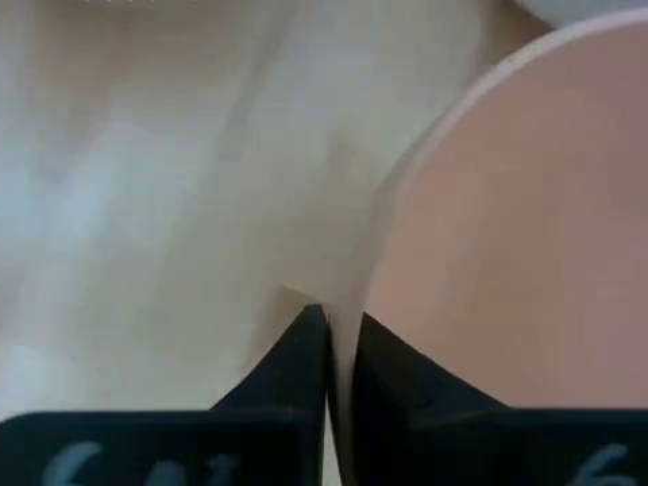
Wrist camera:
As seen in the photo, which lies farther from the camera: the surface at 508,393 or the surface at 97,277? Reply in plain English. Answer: The surface at 97,277 is more distant.
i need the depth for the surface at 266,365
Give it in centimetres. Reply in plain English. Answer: It's roughly 7.2 cm from the lens.
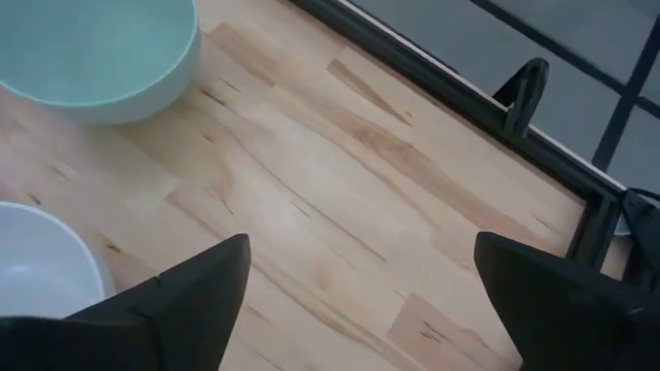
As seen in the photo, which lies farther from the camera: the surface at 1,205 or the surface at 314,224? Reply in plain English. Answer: The surface at 314,224 is more distant.
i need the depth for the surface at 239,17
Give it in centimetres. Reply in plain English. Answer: It's roughly 35.7 cm from the lens.
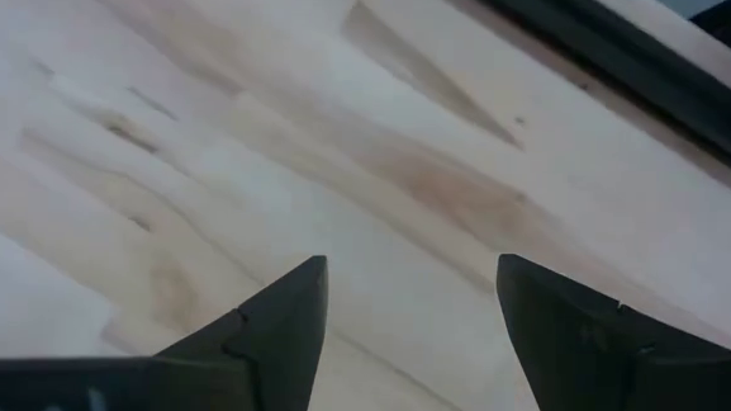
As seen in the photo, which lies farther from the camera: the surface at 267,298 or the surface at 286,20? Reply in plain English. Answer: The surface at 286,20 is more distant.
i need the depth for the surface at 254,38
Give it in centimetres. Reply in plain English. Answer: It's roughly 20.2 cm from the lens.
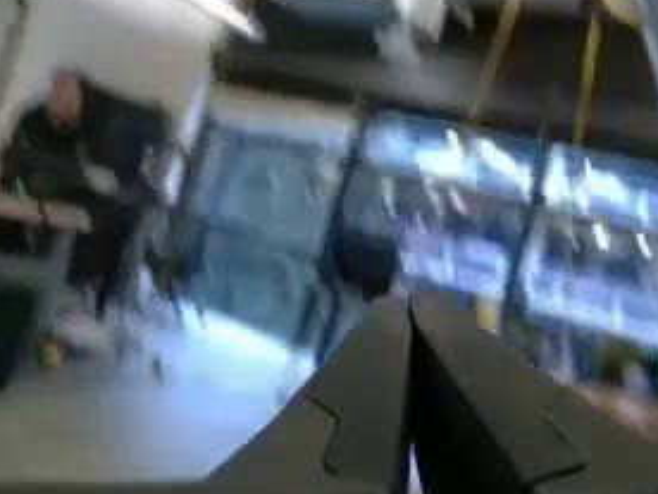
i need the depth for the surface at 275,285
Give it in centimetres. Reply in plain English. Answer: It's roughly 525.6 cm from the lens.
